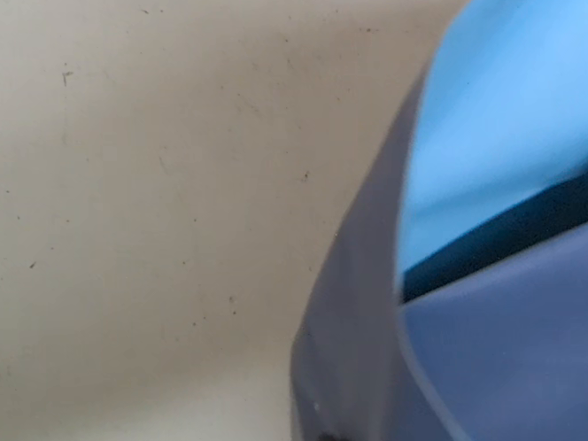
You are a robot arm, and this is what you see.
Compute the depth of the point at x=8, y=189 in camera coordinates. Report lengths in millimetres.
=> 246 mm, roughly.
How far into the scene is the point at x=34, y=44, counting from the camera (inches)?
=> 10.1 in.
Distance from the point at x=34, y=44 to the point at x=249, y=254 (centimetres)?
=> Looks like 12.5 cm.
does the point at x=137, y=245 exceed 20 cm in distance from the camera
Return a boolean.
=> true
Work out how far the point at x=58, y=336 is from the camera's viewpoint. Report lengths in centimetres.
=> Depth: 23.6 cm.
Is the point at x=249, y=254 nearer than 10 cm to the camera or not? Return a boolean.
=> false
